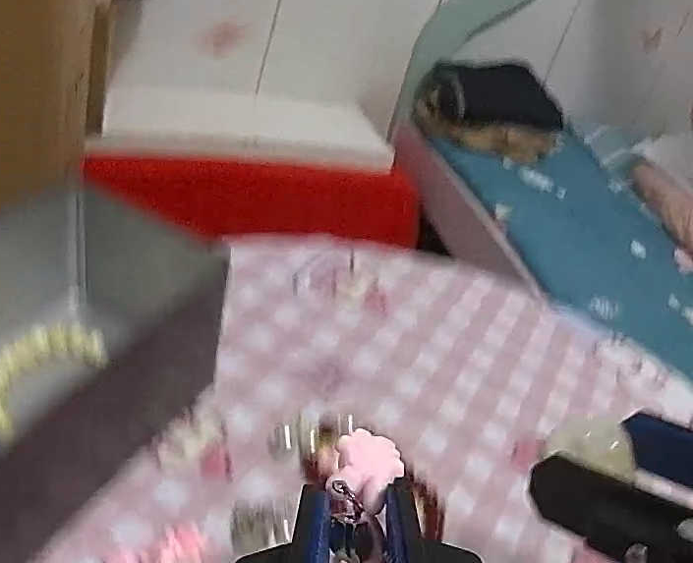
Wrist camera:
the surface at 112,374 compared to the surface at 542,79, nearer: the surface at 112,374
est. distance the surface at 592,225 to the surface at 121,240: 48 inches
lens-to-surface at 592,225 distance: 50 inches
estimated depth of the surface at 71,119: 32 inches
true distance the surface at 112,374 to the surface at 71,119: 30 inches
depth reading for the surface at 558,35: 62 inches
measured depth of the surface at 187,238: 9 inches
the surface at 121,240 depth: 10 inches
